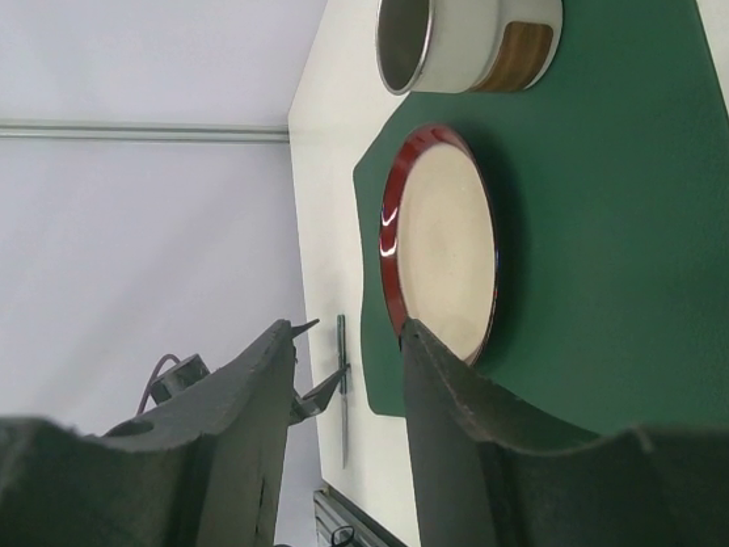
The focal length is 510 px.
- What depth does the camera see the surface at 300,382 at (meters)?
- The camera is 1.008 m from the surface at 300,382.
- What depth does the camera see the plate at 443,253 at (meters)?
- The camera is 0.405 m from the plate at 443,253.
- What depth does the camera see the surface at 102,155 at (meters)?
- The camera is 0.977 m from the surface at 102,155.
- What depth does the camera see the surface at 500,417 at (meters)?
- The camera is 0.079 m from the surface at 500,417.
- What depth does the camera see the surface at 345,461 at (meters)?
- The camera is 0.760 m from the surface at 345,461.
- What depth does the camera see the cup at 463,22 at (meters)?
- The camera is 0.253 m from the cup at 463,22.
